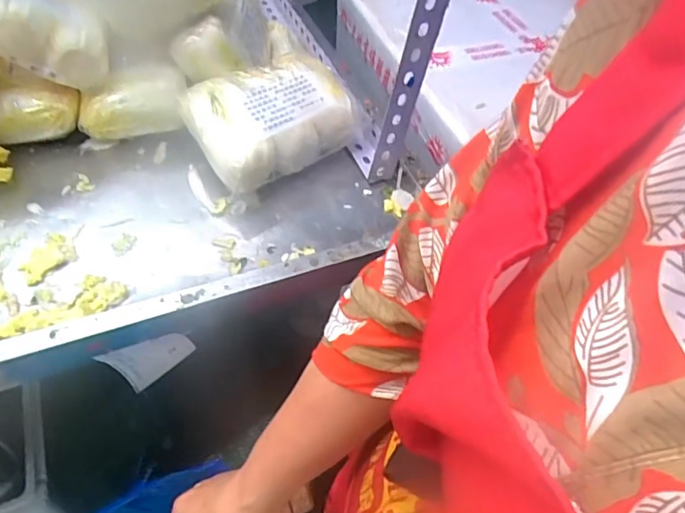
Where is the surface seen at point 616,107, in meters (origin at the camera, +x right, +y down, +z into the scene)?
(0.090, -0.049, 0.177)

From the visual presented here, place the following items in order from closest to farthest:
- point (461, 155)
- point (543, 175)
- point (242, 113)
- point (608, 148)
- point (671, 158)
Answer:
point (671, 158) → point (608, 148) → point (543, 175) → point (461, 155) → point (242, 113)

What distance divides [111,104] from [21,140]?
11.6 centimetres

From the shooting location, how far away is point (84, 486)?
77.5cm

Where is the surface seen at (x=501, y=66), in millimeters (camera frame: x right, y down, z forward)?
(243, -291, 818)

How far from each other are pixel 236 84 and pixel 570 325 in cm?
48.6

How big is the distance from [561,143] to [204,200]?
1.490ft

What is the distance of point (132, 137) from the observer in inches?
24.37

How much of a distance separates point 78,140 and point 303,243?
0.30 metres

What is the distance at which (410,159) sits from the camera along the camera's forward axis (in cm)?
61.9

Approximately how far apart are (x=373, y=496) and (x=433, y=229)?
0.17m

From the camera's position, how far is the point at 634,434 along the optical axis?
158 mm

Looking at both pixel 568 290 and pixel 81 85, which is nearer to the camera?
pixel 568 290

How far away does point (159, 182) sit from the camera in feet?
1.98

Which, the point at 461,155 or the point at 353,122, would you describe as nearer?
the point at 461,155

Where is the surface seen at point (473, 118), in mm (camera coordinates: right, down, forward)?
(175, -186, 716)

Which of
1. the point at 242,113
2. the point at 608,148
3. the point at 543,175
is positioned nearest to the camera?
the point at 608,148

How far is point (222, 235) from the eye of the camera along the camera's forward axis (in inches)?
21.93

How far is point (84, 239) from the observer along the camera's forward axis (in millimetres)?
535

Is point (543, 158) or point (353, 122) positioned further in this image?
point (353, 122)

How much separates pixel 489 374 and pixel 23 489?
81.6cm

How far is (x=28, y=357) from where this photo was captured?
43.4 centimetres

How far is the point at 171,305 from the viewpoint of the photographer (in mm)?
471
